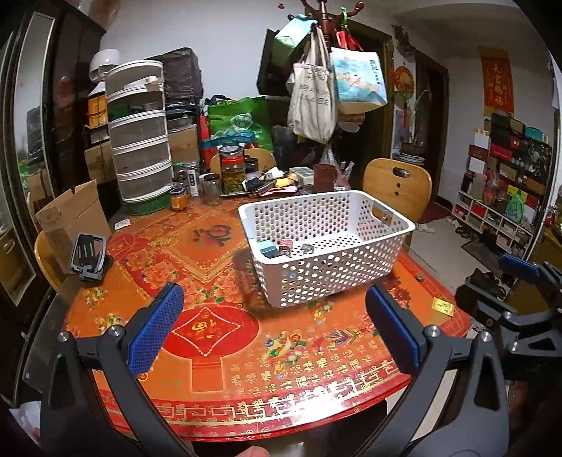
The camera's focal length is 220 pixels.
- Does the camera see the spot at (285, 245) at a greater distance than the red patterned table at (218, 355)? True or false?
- True.
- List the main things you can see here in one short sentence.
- A patterned table with a white basket, jars and a cardboard box, plus wooden chairs, hanging bags, a stacked drawer tower, a shoe rack and black gripper jaws with blue pads.
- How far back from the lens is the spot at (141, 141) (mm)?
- Approx. 633 mm.
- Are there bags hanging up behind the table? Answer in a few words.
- Yes, several are hanging there.
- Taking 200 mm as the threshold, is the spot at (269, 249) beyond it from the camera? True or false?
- True.
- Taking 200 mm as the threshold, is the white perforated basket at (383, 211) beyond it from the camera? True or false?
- True.
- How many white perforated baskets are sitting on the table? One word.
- One
